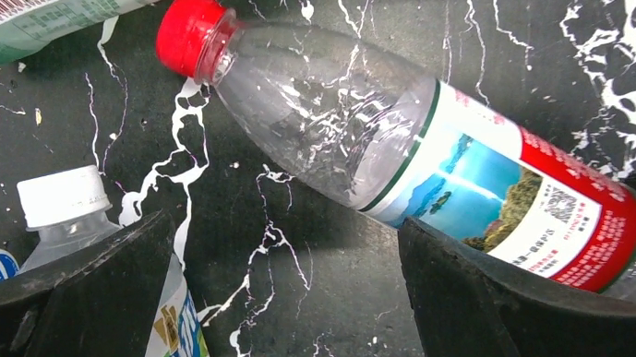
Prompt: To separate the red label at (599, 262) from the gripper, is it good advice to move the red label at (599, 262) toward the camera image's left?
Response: no

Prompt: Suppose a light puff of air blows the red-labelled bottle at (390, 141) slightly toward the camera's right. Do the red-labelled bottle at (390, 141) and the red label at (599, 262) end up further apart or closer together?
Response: closer together

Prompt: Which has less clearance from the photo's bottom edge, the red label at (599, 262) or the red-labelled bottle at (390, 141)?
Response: the red label

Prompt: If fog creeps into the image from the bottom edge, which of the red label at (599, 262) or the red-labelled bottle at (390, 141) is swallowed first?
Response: the red label

